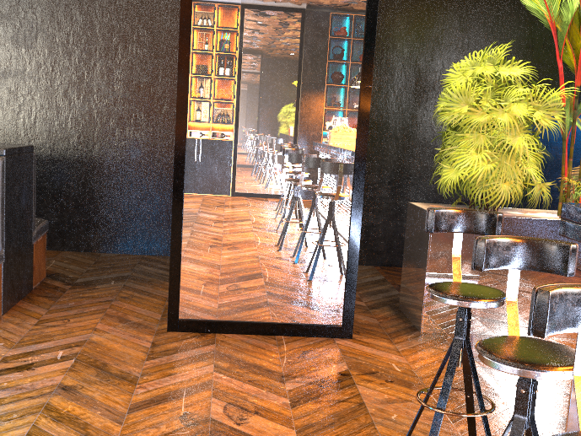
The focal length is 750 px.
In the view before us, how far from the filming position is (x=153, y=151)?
755cm

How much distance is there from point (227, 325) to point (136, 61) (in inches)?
137

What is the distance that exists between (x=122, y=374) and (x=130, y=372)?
2.3 inches

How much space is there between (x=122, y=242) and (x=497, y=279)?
393 centimetres

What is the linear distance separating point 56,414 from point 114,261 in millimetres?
3804

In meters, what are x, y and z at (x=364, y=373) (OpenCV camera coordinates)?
(0.44, 0.91, 4.38)

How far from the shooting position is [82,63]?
738cm

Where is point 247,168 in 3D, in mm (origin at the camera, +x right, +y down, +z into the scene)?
(-282, -325, 4907)

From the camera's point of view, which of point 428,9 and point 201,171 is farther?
point 428,9

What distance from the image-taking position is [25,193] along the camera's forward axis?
556 centimetres

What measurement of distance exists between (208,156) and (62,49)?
325cm

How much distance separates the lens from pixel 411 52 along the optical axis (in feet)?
25.0

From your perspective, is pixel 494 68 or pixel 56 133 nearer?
pixel 494 68

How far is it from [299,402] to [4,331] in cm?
210

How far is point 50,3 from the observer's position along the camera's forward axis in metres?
7.29

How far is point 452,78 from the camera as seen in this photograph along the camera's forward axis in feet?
18.3

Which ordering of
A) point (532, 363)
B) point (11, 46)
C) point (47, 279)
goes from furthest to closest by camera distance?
point (11, 46) → point (47, 279) → point (532, 363)

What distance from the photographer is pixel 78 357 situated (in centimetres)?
433

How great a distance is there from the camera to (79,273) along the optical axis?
21.6 feet

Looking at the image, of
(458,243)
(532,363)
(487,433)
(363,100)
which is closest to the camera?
(532,363)

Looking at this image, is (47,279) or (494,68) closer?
(494,68)

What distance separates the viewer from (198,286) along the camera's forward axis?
4.98 metres

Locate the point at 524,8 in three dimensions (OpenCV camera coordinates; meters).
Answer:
(2.38, -2.13, 7.66)
